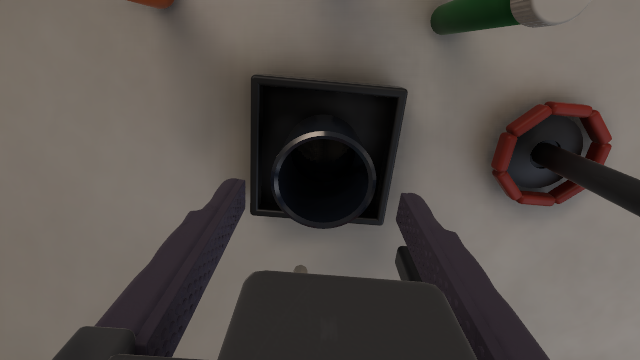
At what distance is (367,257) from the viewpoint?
272 millimetres

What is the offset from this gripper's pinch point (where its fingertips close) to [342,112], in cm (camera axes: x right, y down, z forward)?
(1.4, -5.6, 4.5)

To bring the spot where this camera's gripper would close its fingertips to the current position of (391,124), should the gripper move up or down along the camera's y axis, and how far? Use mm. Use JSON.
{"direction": "up", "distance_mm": 46}

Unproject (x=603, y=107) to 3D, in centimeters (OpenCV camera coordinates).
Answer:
(20.0, -5.1, 22.3)

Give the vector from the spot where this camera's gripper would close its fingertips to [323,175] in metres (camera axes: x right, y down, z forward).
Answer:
(0.001, -0.014, 0.056)

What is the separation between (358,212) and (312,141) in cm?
6.6

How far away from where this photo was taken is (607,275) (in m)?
0.28

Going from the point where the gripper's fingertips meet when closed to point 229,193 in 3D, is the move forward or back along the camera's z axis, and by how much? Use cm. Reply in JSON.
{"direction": "back", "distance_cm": 2.2}

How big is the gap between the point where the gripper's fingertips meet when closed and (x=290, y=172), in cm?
4.5

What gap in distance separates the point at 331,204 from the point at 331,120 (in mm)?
51

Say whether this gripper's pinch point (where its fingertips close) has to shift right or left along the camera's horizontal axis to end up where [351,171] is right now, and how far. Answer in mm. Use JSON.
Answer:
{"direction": "right", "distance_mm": 20}

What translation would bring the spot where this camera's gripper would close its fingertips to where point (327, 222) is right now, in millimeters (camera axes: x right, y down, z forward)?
(3, 13, 8)

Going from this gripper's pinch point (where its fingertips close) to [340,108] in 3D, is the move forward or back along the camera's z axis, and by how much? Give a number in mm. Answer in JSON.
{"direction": "forward", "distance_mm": 44}

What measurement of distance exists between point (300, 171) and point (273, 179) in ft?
0.19

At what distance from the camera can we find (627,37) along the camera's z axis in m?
0.21

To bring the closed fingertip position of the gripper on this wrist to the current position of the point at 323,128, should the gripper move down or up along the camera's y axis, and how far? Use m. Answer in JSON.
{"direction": "up", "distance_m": 0.037}

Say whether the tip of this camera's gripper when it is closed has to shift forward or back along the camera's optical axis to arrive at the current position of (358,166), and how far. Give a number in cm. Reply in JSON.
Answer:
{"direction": "forward", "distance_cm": 3.3}

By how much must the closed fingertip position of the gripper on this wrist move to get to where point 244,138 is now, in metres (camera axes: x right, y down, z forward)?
(-0.057, -0.041, 0.064)

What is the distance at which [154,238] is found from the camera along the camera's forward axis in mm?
266

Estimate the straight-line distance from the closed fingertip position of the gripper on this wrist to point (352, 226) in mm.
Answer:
99
